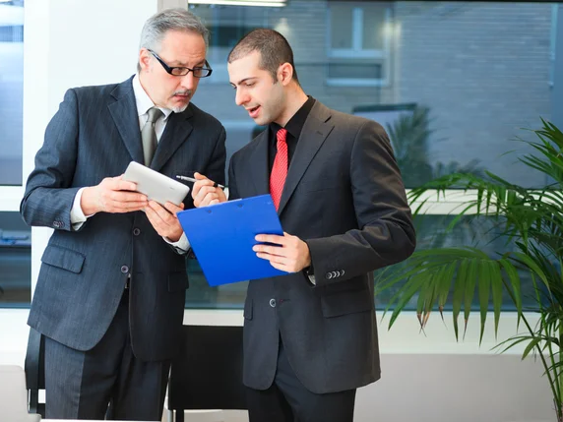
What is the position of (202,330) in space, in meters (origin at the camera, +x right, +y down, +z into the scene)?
(-0.30, 0.45, 2.87)

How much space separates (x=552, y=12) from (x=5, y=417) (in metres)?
3.79

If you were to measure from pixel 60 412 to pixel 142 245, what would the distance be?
603 mm

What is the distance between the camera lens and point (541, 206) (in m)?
3.08

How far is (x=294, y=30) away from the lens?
424 centimetres

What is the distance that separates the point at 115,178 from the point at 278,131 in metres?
0.56

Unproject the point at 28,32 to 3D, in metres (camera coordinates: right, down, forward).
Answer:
(-1.31, -0.92, 3.94)

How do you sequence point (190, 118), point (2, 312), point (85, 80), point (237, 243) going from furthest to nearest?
point (2, 312), point (85, 80), point (190, 118), point (237, 243)

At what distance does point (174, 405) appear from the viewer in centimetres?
283

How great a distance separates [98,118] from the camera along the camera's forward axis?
8.18ft

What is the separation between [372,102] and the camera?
14.0ft

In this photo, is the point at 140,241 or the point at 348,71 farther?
the point at 348,71

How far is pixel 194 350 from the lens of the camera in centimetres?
282

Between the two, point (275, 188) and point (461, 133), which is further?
point (461, 133)

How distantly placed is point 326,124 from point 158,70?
0.57 meters

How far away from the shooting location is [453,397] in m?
4.11

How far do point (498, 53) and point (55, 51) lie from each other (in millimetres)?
2406

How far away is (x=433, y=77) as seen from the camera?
4295 millimetres

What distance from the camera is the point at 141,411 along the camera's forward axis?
2495 millimetres

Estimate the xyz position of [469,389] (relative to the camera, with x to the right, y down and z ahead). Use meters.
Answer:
(1.02, 0.96, 4.11)

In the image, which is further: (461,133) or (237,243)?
(461,133)

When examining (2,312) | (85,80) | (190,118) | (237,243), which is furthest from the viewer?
(2,312)

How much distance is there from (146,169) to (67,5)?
168 cm
